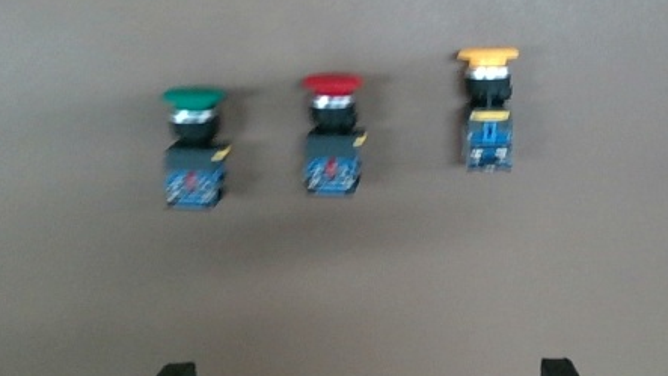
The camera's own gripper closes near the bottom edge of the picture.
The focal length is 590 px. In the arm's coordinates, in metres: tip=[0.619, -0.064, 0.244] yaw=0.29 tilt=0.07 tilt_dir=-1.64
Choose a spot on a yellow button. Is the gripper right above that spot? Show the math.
Yellow button: at (487, 104)
Going straight down, the gripper lands at: (397, 175)
Offset right in the picture ≈ 0.060 m
Offset up in the picture ≈ 0.052 m
Picture right, in the arm's axes = (cos(yaw), sin(yaw)) = (cos(0.29), sin(0.29)) = (0.958, 0.286)
Picture up, in the arm's axes = (-sin(yaw), cos(yaw)) = (-0.286, 0.958)
Move = offset right × picture right + offset up × picture up = 0.060 × (0.958, 0.286) + 0.052 × (-0.286, 0.958) = (0.043, 0.067) m
Target = tip + move = (0.619, -0.064) + (0.043, 0.067) = (0.662, 0.003) m
Length of the move = √(0.043² + 0.067²) = 0.080 m
Lined up (within 0.02 m)? 0.080 ≥ 0.02, so no
